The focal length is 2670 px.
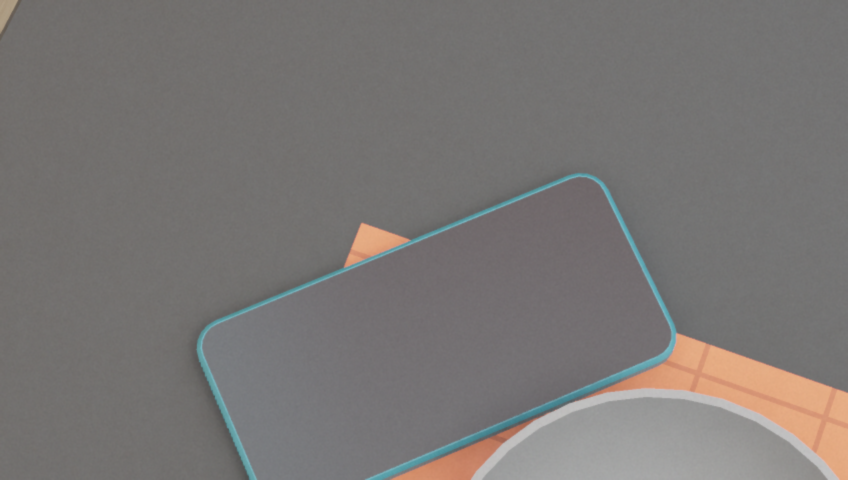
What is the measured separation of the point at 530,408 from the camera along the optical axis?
0.939 m

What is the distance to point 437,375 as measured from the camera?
0.943 metres

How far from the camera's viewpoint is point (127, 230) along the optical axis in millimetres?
970

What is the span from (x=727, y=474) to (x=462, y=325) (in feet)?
0.357

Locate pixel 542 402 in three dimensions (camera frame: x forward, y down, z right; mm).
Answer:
(940, 57, 42)

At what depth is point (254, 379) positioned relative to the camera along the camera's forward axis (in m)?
0.943

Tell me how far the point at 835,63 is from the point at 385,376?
0.208 metres

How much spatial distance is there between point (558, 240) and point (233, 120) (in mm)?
129

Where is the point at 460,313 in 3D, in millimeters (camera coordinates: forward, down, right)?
(951, 26, 13)

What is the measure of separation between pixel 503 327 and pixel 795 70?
0.151 meters

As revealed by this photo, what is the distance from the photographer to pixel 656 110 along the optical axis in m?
0.986

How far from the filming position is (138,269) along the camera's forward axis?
96.5 centimetres

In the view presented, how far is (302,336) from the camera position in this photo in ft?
3.110

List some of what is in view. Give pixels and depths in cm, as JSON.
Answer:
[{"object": "phone", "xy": [439, 340], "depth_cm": 94.7}]

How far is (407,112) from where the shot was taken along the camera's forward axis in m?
0.986
